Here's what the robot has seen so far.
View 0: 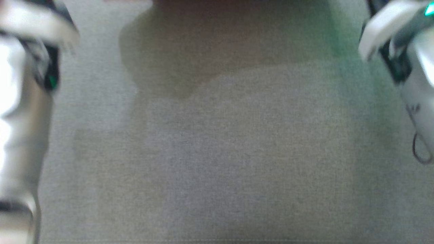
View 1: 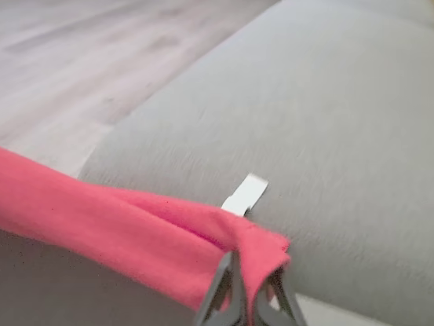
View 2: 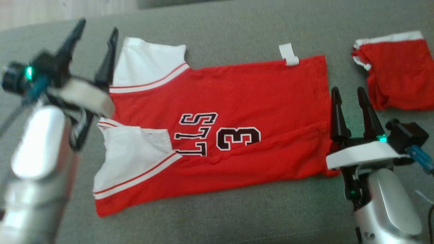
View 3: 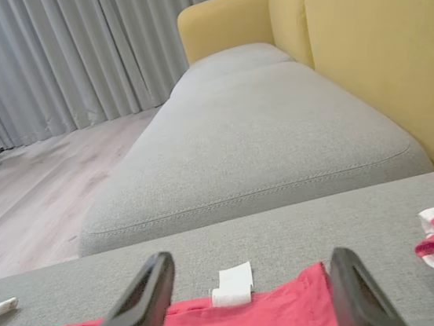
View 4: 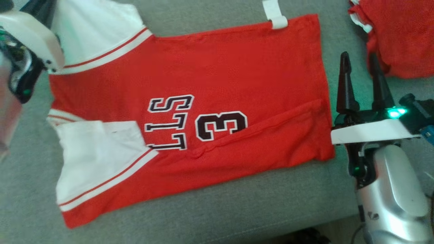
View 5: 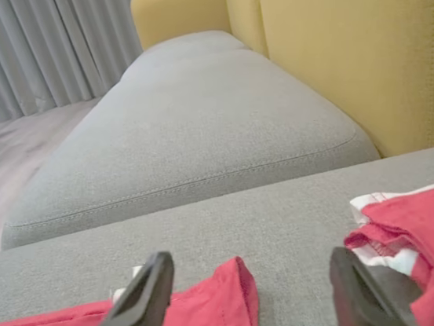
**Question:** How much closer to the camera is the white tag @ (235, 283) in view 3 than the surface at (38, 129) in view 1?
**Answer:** 873 mm.

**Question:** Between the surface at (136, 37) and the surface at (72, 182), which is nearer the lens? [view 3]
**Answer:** The surface at (72, 182).

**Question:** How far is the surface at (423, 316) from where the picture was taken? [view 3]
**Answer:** 193 mm.

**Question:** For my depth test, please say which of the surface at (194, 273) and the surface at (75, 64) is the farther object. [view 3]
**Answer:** The surface at (75, 64).

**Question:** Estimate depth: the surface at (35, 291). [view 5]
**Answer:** 268 mm.

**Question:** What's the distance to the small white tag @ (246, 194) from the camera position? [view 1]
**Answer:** 403 mm.

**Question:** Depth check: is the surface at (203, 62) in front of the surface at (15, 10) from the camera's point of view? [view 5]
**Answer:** Yes.

